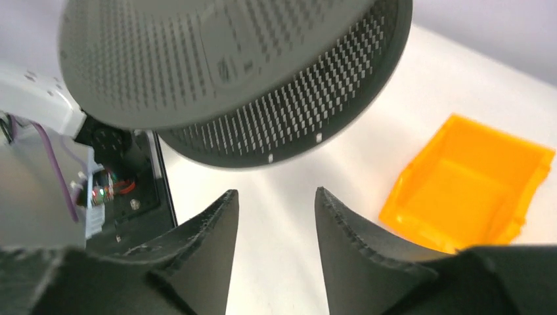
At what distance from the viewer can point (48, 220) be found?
459 millimetres

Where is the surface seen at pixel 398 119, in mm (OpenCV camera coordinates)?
(217, -75, 514)

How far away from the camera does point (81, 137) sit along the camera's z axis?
1.356ft

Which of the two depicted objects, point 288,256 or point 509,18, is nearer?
point 288,256

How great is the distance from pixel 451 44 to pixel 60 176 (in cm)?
87.9

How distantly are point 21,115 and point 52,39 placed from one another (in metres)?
0.316

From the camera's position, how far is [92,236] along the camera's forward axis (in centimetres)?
42.3

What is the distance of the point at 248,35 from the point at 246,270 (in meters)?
0.315

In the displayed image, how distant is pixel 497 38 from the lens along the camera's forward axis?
23.30 inches

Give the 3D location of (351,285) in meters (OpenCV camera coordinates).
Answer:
(0.020, 0.034, 0.076)

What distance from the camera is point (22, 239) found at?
0.440 m

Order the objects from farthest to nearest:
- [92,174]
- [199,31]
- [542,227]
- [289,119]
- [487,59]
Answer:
[487,59]
[92,174]
[542,227]
[289,119]
[199,31]

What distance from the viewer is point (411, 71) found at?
1.989 feet

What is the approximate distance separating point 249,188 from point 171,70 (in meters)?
0.335

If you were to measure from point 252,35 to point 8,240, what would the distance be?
1.824 ft

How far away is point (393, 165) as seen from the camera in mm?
446

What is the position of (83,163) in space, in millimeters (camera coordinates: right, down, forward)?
(-356, 5, 510)

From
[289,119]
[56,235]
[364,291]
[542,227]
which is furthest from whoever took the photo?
[56,235]

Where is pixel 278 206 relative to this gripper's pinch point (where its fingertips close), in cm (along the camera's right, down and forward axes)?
(0.0, 5.1, 27.0)

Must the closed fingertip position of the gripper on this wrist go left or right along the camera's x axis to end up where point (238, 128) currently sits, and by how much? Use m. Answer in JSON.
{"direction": "left", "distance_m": 0.023}

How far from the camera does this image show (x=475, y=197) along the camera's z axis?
0.387 metres

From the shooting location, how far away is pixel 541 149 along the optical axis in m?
0.331

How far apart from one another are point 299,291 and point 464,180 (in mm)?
284

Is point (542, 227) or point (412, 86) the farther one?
point (412, 86)

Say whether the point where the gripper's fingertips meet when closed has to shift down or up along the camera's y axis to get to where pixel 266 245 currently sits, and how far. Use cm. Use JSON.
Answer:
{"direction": "down", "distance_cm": 9.7}

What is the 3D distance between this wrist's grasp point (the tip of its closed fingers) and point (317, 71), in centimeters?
7.3

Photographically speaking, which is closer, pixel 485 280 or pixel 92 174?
pixel 485 280
